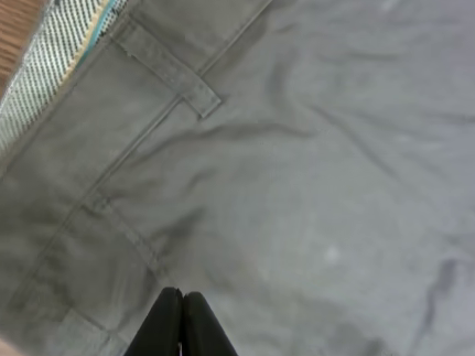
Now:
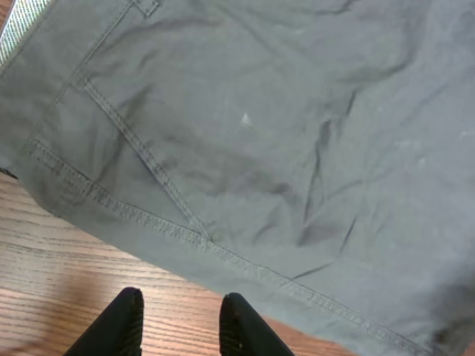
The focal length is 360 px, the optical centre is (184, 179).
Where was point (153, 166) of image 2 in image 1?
hidden
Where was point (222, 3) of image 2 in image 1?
[319, 101]
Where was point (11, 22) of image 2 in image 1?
[1, 118]
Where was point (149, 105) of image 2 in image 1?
[195, 237]
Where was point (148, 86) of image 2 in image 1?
[196, 212]
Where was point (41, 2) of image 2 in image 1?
[44, 92]
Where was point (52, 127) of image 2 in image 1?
[54, 265]
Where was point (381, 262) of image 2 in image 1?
out of view
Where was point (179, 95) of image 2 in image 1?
[240, 225]
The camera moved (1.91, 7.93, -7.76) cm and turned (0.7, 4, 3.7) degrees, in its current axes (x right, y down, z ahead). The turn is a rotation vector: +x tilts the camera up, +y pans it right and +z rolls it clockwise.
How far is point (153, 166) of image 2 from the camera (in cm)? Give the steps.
In image 1: hidden, so can't triangulate
Depth ≈ 25.2 cm
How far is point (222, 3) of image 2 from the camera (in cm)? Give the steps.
In image 1: (319, 101)
Lens distortion: small
Corrected for the turn = (319, 101) rotated by (-0.7, -4, -3.7) degrees = (286, 100)
Shift in y = 100 − 3 = 97 px
Pixels from centre = 100 − 179 = -79 px
Depth = (focal length × move down − pixels from centre × move ahead) / shift = (360 × 7.93 − (-79) × (-7.76)) / 97 = (2854.8 − 613.04) / 97 = 2241.76 / 97 = 23.1 cm
